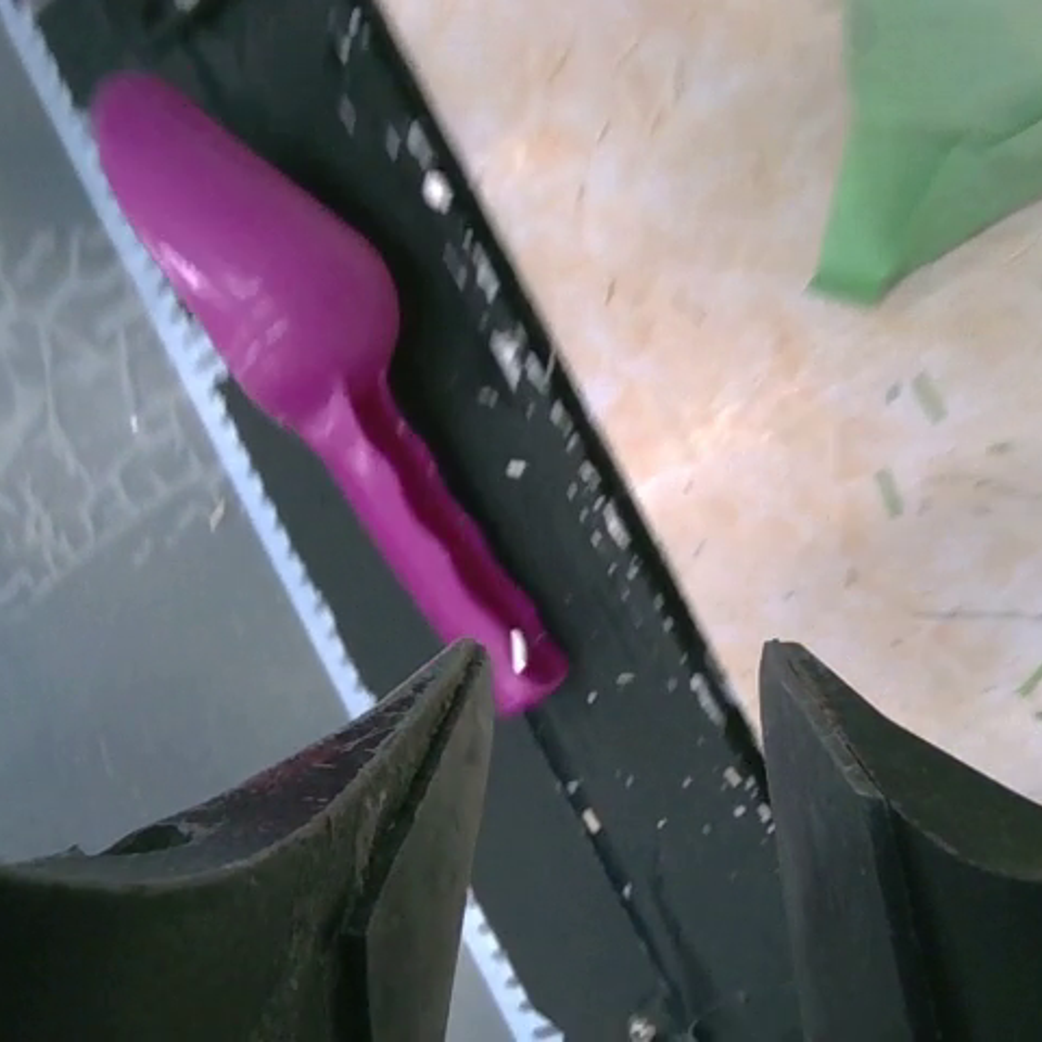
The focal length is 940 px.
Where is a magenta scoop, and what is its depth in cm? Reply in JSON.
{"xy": [281, 281], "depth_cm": 27.6}
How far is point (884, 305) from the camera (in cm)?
27.2
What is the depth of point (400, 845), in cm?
8.8
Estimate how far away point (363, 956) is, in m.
0.077
